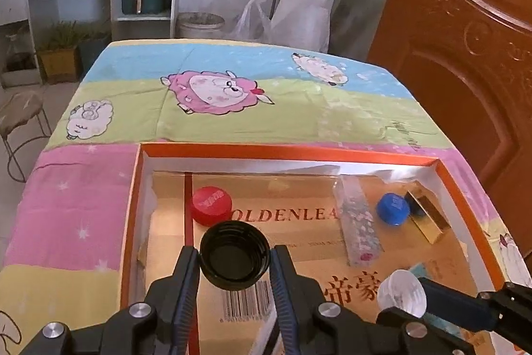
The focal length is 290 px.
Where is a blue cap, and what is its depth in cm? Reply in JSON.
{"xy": [393, 210], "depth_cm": 22.6}
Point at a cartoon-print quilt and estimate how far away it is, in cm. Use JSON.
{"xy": [144, 91], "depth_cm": 32.3}
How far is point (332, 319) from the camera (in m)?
0.073
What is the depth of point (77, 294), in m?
0.156
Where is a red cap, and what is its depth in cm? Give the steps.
Position in the image: (210, 203)
Edges: (191, 206), (232, 206)
Apparent size = 232 − 191 = 41 px
True size ≈ 2.9 cm
Depth = focal length × true size ÷ apparent size = 290 × 2.9 ÷ 41 = 20.5 cm
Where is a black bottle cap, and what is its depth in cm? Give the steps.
Position in the image: (234, 253)
Edges: (235, 221), (235, 290)
Apparent size = 290 − 221 = 69 px
True size ≈ 3.1 cm
Depth = focal length × true size ÷ apparent size = 290 × 3.1 ÷ 69 = 13.0 cm
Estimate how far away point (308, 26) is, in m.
1.174
